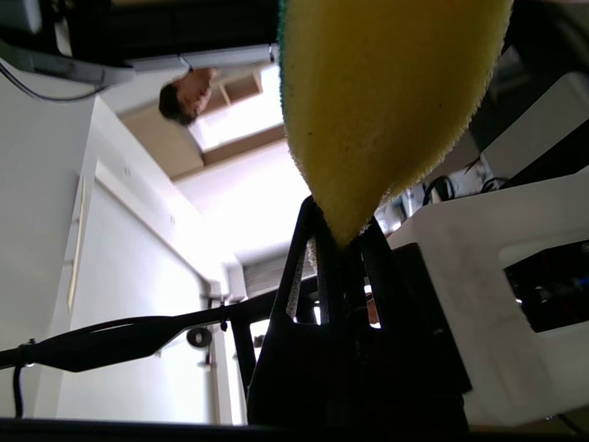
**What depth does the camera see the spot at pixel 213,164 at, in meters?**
approximately 3.81 m

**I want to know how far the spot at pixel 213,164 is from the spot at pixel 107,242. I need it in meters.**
approximately 1.26 m

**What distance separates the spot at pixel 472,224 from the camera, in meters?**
approximately 0.27 m

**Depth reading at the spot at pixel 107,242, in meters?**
approximately 2.97 m

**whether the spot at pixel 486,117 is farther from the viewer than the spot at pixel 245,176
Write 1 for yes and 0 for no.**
0

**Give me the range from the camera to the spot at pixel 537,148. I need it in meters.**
approximately 0.42 m

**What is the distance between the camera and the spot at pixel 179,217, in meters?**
approximately 3.96 m

